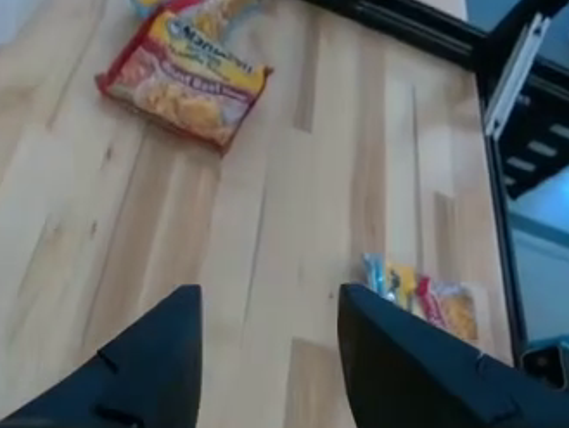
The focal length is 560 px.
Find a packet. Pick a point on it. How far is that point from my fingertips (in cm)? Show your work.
Where the fingertips would meet: at (269, 310), depth ≈ 11.0 cm
Packet: at (180, 78), depth ≈ 52.4 cm
Ahead = object depth - fingertip depth = 52.4 - 11.0 = 41.4 cm
Right of the fingertips ≈ -4.5 cm
Down from the fingertips ≈ -14.4 cm
Straight-line distance = sqrt(ahead^2 + right^2 + down^2) = sqrt(41.4^2 + (-4.5)^2 + (-14.4)^2) = 44.1 cm
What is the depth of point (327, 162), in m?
0.587
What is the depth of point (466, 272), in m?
0.574
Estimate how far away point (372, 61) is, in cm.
70.3
